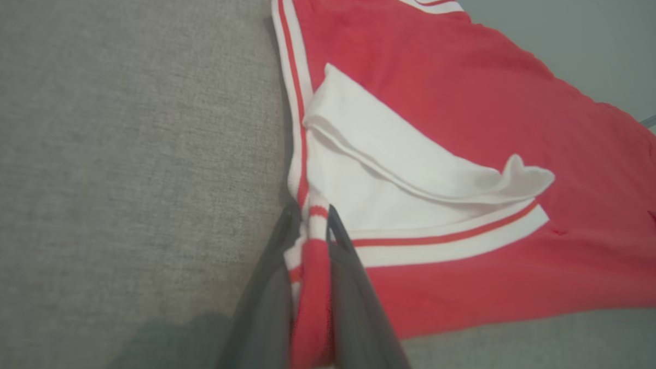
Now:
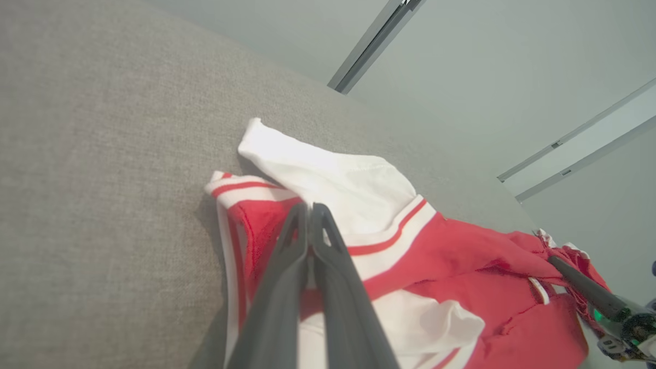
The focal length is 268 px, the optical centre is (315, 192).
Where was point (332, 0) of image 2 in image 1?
out of view
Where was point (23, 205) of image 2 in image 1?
[160, 0]
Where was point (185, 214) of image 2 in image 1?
[267, 29]
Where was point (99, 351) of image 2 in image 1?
[205, 84]
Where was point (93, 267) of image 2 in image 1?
[203, 41]
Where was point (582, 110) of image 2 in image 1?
out of view
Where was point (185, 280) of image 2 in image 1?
[265, 66]
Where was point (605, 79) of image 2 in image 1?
out of view
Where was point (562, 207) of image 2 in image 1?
out of view
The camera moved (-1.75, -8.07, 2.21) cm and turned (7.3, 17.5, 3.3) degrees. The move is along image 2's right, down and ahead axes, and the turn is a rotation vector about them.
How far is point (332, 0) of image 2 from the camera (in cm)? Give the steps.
In image 1: out of view, so can't triangulate
Depth by eye ≈ 50.2 cm
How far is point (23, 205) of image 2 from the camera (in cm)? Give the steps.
In image 1: (160, 0)
Lens distortion: too large to triangulate
Depth by eye ≈ 8.9 cm
